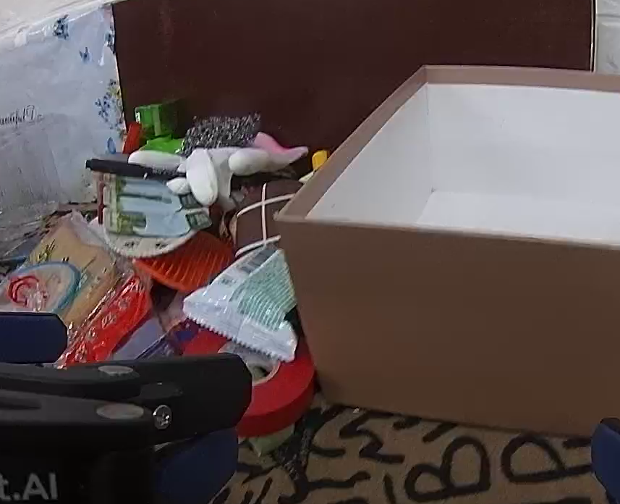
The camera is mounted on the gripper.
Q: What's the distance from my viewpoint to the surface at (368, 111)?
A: 48.5 centimeters.
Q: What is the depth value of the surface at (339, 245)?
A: 23.0 centimeters.
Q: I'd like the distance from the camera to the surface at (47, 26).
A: 60.2 centimeters.
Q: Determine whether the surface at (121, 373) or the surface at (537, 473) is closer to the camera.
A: The surface at (121, 373).
